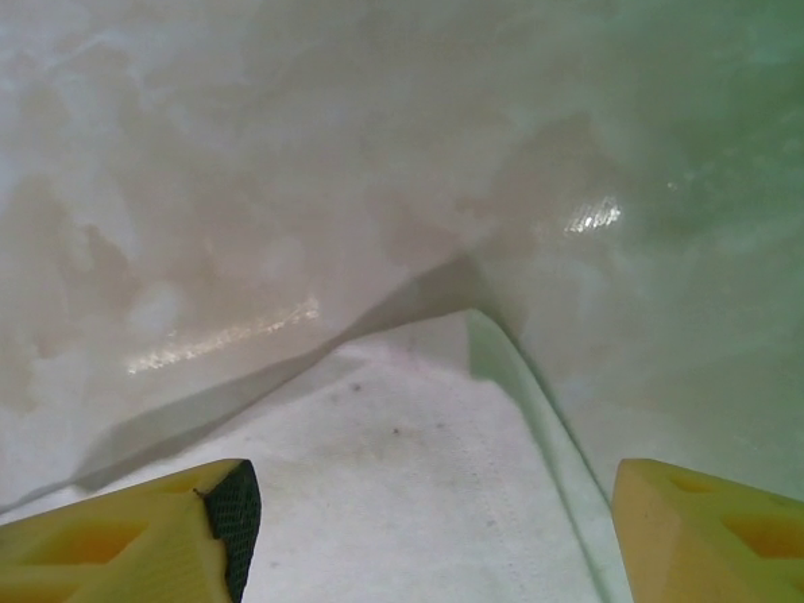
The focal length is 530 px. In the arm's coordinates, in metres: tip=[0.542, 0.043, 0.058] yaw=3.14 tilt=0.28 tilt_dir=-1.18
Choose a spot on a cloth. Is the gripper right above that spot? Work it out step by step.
Cloth: at (421, 480)
Spot straight below the gripper: (452, 391)
Offset right in the picture ≈ -0.008 m
Offset up in the picture ≈ -0.027 m
Picture right, in the arm's axes = (cos(yaw), sin(yaw)) = (cos(3.14), sin(3.14)) = (-1.000, 0.002)
Picture up, in the arm's axes = (-sin(yaw), cos(yaw)) = (-0.002, -1.000)
Move = offset right × picture right + offset up × picture up = -0.008 × (-1.000, 0.002) + (-0.027) × (-0.002, -1.000) = (0.008, 0.027) m
Goal = tip + move = (0.542, 0.043) + (0.008, 0.027) = (0.550, 0.070) m
Length of the move = √(0.008² + 0.027²) = 0.028 m
Lined up (within 0.02 m)? 0.028 ≥ 0.02, so no
